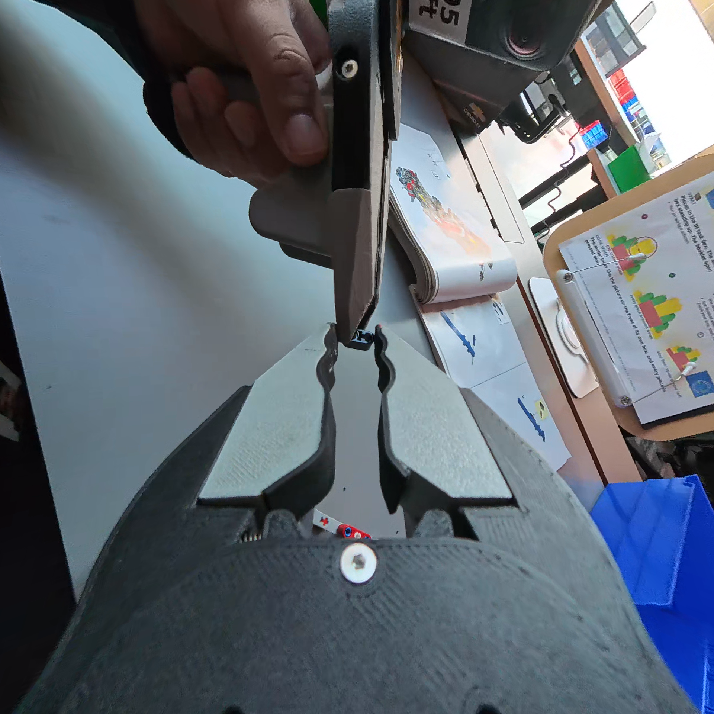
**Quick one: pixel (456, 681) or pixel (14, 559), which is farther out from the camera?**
pixel (14, 559)

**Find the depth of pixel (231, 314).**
~20.9 cm

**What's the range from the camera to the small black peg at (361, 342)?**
~14.6 cm

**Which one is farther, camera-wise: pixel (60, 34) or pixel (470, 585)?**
pixel (60, 34)

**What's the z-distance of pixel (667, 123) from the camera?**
~376.3 cm

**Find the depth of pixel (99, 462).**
~14.8 cm

